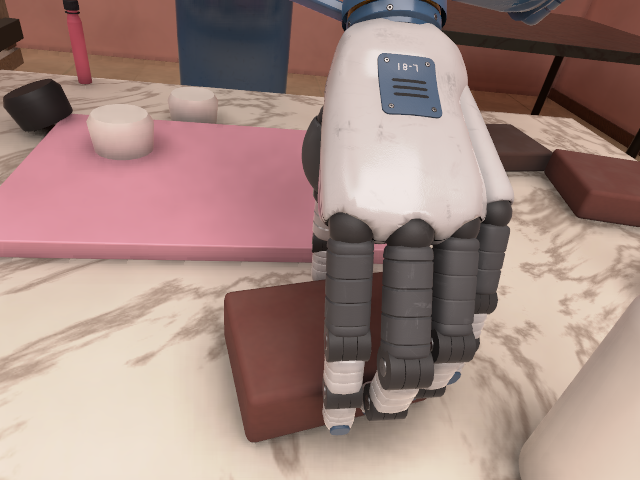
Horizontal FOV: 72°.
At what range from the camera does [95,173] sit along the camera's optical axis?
1.632ft

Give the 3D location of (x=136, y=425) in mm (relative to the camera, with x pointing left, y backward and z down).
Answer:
(121, -289, 123)

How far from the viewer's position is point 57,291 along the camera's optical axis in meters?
0.37

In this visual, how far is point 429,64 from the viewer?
0.25 meters

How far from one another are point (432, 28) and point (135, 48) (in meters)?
3.77

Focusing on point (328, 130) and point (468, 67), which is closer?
point (328, 130)

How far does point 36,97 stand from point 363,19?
0.50 meters

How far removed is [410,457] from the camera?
29.5 centimetres

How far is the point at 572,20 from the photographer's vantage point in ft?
9.04

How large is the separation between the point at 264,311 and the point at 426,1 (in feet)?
0.74

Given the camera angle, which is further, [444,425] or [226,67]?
[226,67]

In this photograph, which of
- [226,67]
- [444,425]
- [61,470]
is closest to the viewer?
[61,470]

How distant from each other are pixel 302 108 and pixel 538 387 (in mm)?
618

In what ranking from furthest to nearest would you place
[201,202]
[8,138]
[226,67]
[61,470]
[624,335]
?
1. [226,67]
2. [8,138]
3. [201,202]
4. [61,470]
5. [624,335]

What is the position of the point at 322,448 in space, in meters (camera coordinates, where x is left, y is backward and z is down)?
(-0.002, -0.292, 0.140)

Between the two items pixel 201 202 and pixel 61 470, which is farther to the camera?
pixel 201 202

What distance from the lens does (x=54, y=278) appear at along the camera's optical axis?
386 millimetres

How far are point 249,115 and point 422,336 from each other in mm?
618

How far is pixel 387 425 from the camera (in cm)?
31.2

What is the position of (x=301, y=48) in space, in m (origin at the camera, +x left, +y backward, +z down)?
(0.152, -3.580, -1.569)

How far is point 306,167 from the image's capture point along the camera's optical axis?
0.29 metres

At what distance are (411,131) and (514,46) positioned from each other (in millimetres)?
2031

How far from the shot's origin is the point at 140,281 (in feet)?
1.30
